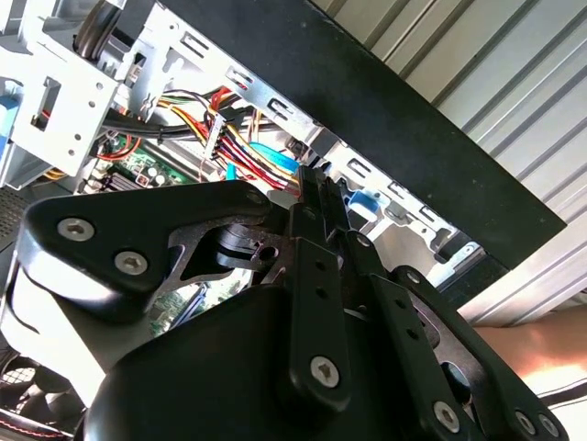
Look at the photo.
How far is pixel (103, 214) to pixel (369, 217)?
Options: 0.146 m | 0.248 m | 0.420 m
0.146 m
How far is pixel (48, 214) to pixel (484, 89)?
Options: 1.057 m | 0.610 m | 0.352 m
0.352 m
How far is pixel (566, 175) to pixel (546, 299)?
Options: 0.309 m | 0.166 m
0.166 m
What's the camera's distance to pixel (484, 89)?
Options: 0.321 m | 0.539 m
0.321 m
Could you estimate how far pixel (546, 299) is from the camera?
Options: 0.438 m | 0.936 m
0.438 m
